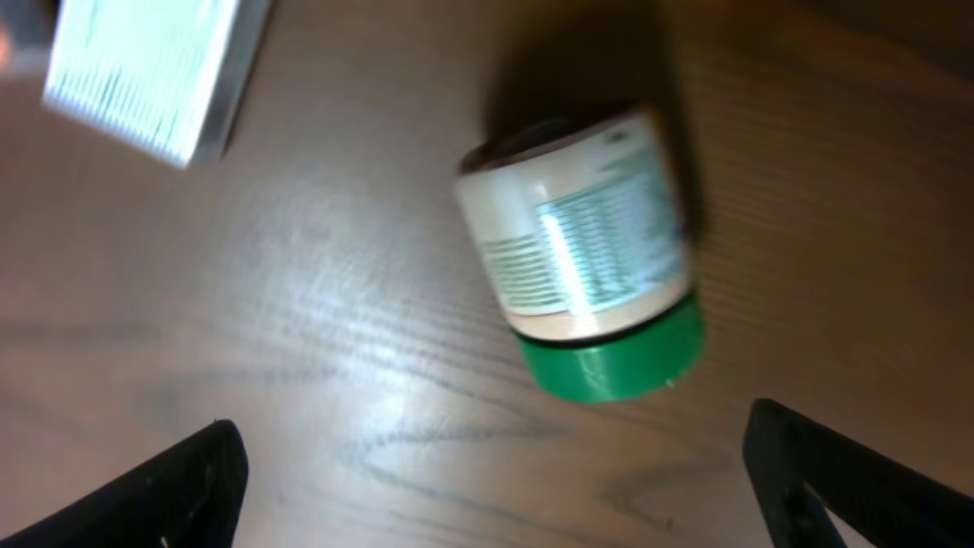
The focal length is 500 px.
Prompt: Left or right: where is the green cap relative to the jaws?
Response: right

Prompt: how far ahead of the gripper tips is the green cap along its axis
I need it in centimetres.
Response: ~6.3 cm

